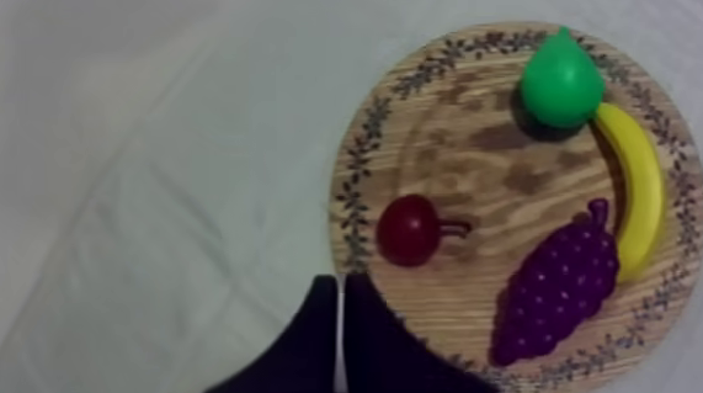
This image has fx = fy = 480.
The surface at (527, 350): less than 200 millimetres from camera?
Nope.
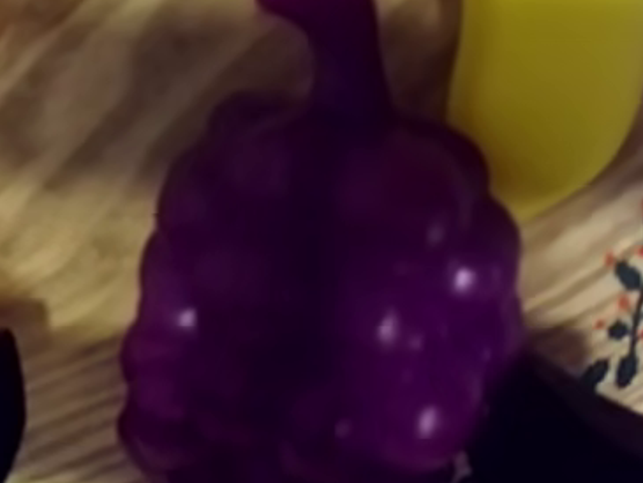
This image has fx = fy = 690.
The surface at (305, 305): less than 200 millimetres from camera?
Yep.
